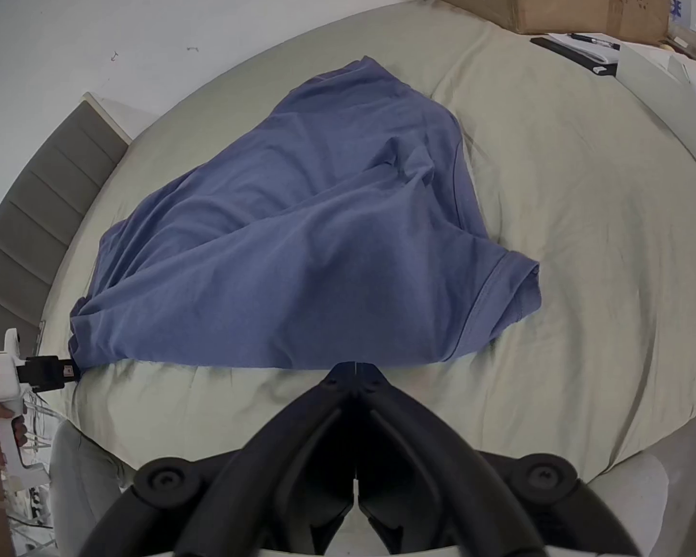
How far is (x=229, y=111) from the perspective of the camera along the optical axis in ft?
1.558

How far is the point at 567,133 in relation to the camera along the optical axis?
185 mm

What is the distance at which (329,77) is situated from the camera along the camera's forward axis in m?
0.304

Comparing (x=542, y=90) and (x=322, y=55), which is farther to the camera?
(x=322, y=55)

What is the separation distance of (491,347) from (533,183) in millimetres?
137

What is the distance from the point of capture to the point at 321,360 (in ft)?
0.584

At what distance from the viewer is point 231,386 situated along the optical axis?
0.199m

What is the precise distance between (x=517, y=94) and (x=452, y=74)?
0.096 metres

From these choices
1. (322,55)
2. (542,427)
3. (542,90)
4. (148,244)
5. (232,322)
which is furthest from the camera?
(322,55)

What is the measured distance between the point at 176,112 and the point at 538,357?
45.88 inches

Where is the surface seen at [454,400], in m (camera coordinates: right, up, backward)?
(0.062, -0.073, -0.145)

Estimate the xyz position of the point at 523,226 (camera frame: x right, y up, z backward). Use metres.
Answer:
(0.128, 0.035, -0.170)

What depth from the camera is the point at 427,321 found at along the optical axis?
156 millimetres

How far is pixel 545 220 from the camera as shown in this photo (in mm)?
166

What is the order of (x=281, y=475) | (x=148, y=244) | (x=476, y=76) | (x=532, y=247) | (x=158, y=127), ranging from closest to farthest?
1. (x=281, y=475)
2. (x=532, y=247)
3. (x=476, y=76)
4. (x=148, y=244)
5. (x=158, y=127)

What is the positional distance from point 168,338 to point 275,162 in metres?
0.215

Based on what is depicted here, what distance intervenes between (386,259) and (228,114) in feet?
1.707

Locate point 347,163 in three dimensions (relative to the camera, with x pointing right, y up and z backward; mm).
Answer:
(-1, 108, -242)

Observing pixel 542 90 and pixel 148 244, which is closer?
pixel 542 90

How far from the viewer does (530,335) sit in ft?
0.465

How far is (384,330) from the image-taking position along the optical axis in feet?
0.546

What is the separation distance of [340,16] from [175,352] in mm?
1095

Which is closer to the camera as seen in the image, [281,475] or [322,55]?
[281,475]
